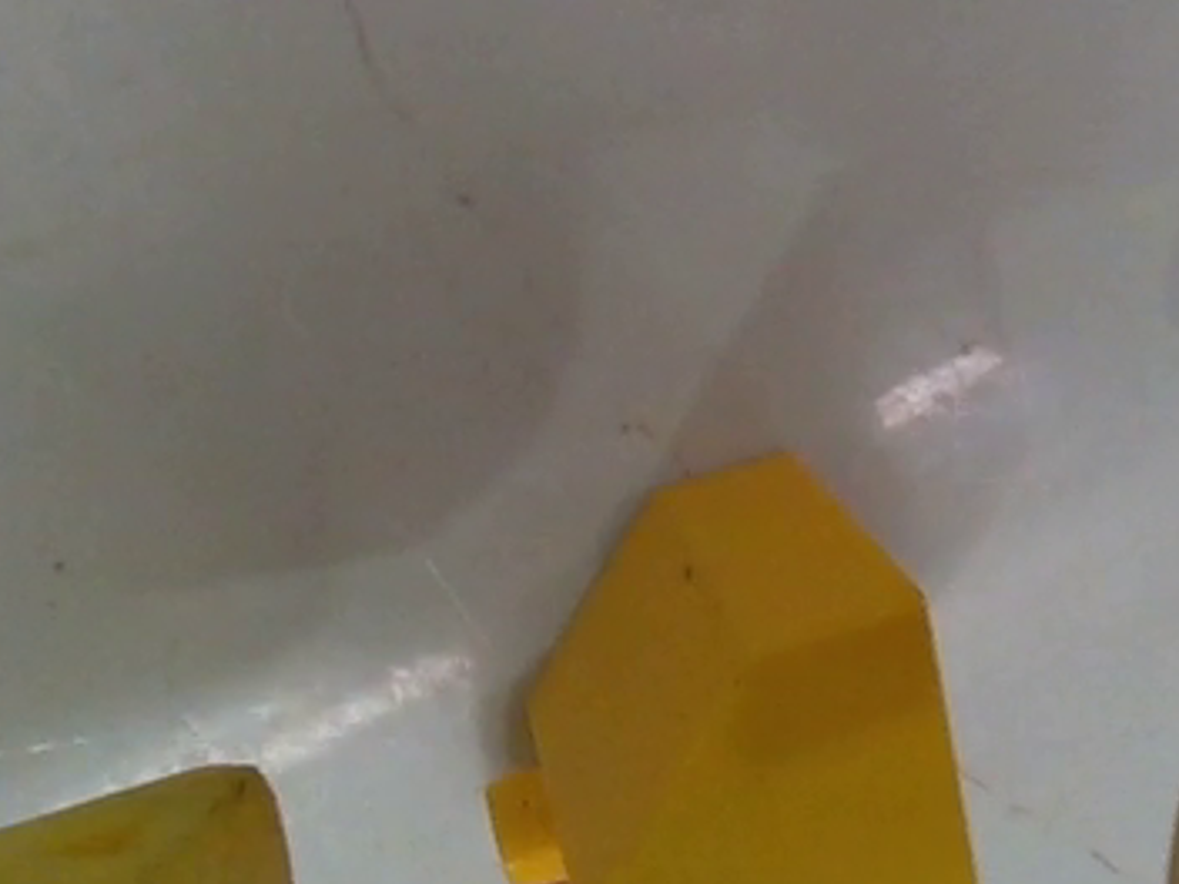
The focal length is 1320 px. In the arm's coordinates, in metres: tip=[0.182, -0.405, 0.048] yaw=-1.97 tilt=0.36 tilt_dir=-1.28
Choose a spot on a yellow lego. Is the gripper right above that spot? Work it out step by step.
Yellow lego: pixel (738, 848)
Going straight down, the gripper lands at: (727, 833)
Error right in the picture: about 0.000 m
Error up in the picture: about 0.001 m
Picture right, in the arm's axes = (cos(yaw), sin(yaw)) = (cos(-1.97), sin(-1.97)) = (-0.389, -0.921)
Picture up, in the arm's axes = (-sin(yaw), cos(yaw)) = (0.921, -0.389)
Move = error right * picture right + error up * picture up = 0.000 * (-0.389, -0.921) + 0.001 * (0.921, -0.389) = (0.001, 0.000) m
Target = tip + move = (0.182, -0.405) + (0.001, 0.000) = (0.183, -0.405) m
Length of the move = sqrt(0.001^2 + 0.000^2) = 0.001 m
Lined up (within 0.02 m)? 0.001 < 0.02, so yes
